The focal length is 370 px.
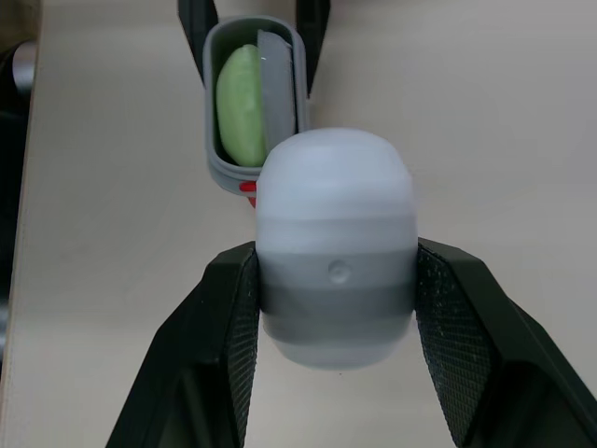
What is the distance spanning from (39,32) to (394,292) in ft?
0.97

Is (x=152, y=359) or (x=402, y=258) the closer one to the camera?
(x=152, y=359)

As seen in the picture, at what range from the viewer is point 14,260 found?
8.68 inches

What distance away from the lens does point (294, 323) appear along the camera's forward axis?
88mm

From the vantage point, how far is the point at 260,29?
156mm

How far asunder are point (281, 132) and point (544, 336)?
4.44 inches

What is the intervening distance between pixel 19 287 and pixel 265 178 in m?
0.21

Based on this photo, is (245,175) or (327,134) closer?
(327,134)

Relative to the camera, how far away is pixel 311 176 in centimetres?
8.6

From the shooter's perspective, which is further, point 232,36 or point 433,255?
point 232,36

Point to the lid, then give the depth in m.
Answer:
[336, 188], 0.084 m

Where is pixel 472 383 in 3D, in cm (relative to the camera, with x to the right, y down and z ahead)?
(3.0, 2.8, 6.3)

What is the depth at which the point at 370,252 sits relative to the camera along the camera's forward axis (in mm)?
83

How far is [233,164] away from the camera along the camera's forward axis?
151mm

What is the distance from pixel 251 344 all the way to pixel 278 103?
10.0cm

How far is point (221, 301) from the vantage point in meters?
0.07

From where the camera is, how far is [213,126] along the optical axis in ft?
0.50

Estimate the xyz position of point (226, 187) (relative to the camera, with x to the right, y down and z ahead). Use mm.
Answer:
(-30, -15, 149)
